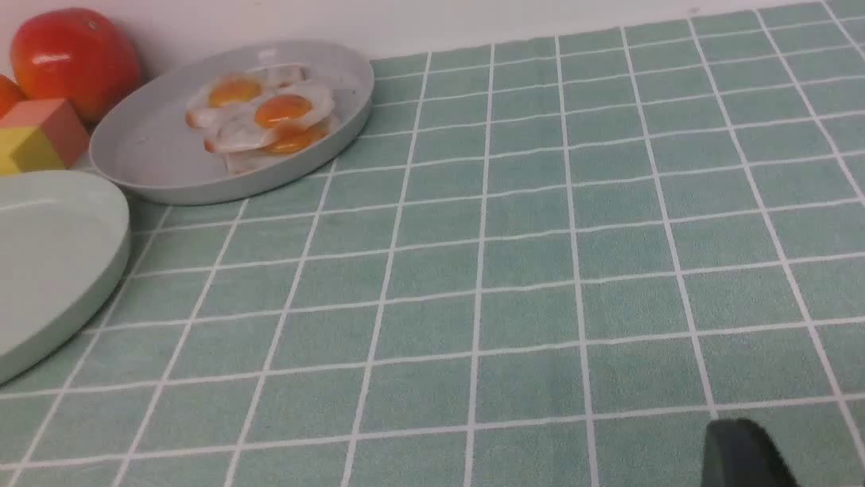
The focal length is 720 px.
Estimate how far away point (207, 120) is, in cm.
49.7
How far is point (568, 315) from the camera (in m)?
0.33
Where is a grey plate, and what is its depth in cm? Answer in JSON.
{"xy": [149, 156], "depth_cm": 47.6}
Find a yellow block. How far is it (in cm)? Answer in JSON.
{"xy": [26, 149], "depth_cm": 45.2}
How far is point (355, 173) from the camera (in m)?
0.45
